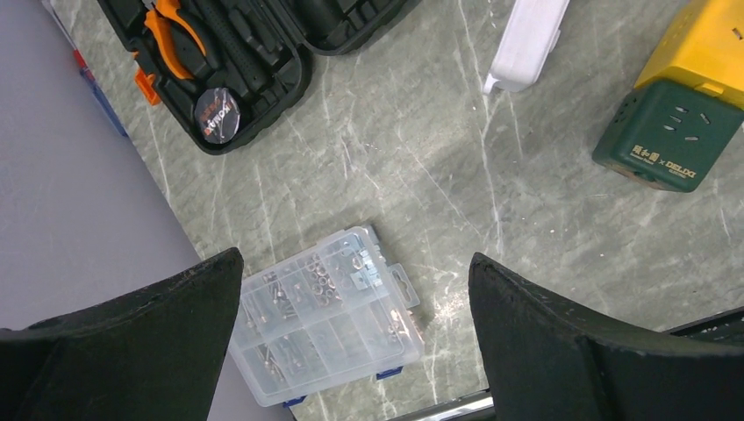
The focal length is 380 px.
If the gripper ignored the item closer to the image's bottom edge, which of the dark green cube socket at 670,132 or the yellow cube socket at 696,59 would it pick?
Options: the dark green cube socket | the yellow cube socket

the yellow cube socket

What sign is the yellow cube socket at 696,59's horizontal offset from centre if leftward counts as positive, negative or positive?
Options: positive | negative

negative

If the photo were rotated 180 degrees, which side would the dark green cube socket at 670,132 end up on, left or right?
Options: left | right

left

